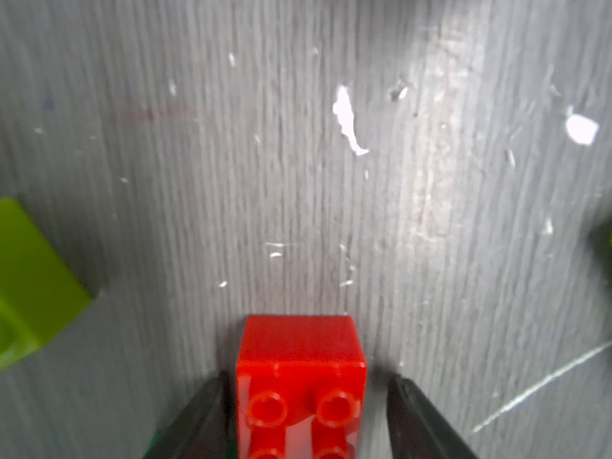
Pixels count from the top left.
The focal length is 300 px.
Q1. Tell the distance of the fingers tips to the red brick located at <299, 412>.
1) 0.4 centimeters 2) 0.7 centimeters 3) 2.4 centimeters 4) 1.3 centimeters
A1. 3

